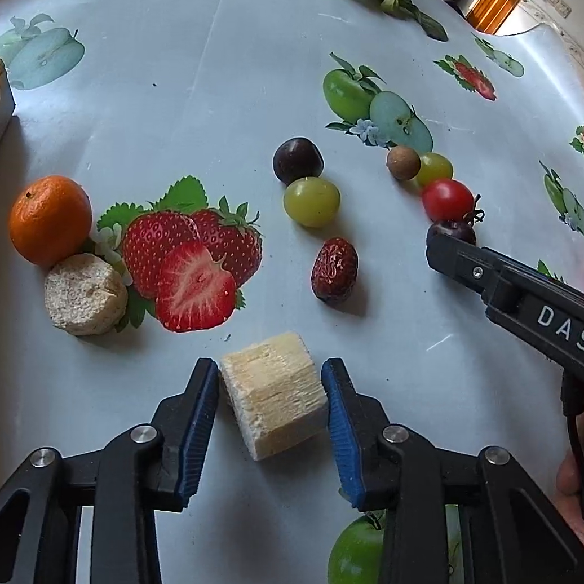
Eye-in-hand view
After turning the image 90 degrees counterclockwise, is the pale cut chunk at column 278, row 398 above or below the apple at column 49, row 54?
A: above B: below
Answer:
A
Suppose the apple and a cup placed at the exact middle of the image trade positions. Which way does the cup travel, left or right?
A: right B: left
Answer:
B
